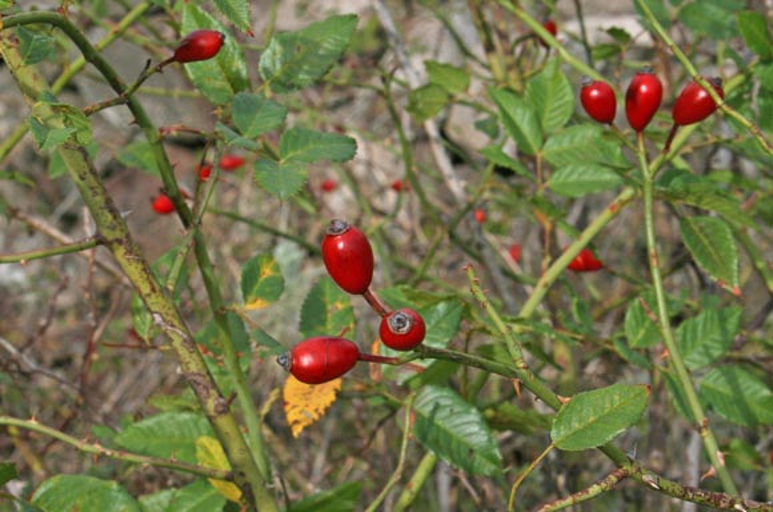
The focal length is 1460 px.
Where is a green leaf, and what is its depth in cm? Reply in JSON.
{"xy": [599, 416], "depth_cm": 35.8}
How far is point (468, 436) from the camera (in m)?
0.449
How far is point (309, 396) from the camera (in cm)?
46.9
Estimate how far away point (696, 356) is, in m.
0.504
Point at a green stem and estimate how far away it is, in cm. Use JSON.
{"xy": [669, 332], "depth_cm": 43.6}
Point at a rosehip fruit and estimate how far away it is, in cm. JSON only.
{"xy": [320, 359], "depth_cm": 33.6}
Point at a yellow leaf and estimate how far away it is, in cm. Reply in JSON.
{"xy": [216, 462], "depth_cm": 45.1}
